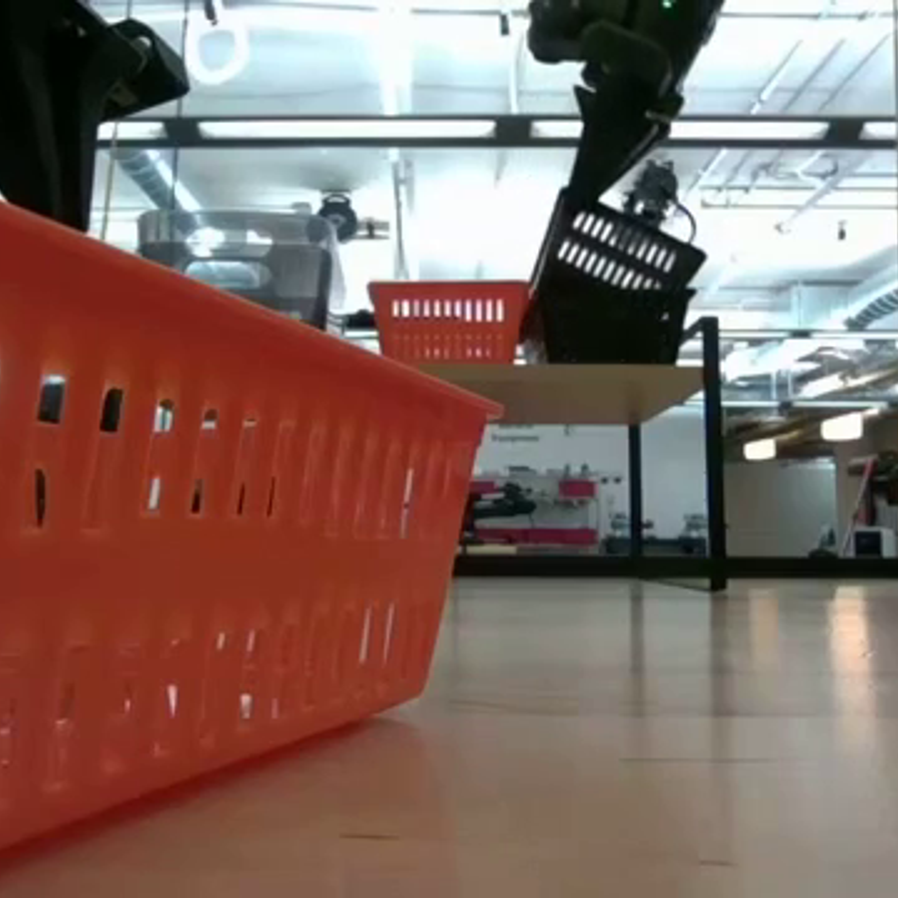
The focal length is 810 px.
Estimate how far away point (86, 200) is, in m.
0.287
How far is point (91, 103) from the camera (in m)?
0.296
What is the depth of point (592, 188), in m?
0.550
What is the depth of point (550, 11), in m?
0.517
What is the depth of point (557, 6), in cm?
51.5
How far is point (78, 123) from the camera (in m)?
0.286
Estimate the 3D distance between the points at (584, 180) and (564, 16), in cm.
10.1
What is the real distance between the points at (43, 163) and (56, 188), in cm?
0.9
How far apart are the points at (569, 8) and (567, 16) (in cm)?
0.4
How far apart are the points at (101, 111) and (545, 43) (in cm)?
32.0
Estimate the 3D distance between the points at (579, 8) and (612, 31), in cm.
6.5
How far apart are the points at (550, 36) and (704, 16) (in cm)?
9.6
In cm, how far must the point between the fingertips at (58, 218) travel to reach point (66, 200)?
1.1
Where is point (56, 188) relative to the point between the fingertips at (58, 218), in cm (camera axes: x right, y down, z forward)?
0.3, -0.7, -0.9
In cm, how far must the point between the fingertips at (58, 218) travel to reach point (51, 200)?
1.2
